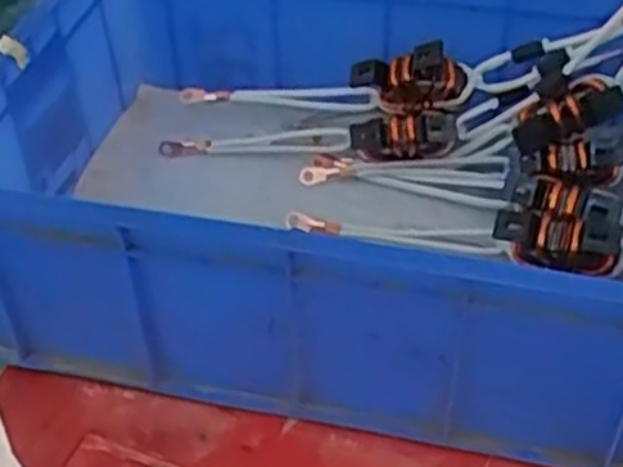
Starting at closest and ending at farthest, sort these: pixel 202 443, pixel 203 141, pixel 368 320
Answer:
pixel 368 320 → pixel 202 443 → pixel 203 141

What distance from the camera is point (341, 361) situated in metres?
0.666

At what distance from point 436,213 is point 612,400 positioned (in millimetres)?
302

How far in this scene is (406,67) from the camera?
0.858 m

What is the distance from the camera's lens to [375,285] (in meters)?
0.601

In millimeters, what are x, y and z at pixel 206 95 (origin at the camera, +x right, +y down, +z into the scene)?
(-117, -154, 989)

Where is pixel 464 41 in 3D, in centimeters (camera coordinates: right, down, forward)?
(15.8, -19.8, 91.7)

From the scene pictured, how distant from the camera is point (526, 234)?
0.752 meters

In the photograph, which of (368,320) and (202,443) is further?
(202,443)

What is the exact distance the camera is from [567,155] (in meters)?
0.831

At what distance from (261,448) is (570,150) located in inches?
15.55

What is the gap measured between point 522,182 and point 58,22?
45.8cm

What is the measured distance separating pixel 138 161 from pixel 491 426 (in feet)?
1.620

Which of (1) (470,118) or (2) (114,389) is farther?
(1) (470,118)

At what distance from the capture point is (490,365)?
630 mm

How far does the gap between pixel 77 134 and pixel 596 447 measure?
560 millimetres

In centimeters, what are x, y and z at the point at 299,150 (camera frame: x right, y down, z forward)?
(-1.2, -8.8, 94.6)

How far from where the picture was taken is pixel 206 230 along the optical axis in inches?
23.86

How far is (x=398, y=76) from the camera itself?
866 mm

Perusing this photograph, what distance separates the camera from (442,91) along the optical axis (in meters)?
0.880

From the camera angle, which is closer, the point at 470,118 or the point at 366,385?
the point at 366,385

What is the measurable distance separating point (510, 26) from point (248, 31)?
282mm

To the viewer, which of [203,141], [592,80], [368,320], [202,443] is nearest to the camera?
[368,320]
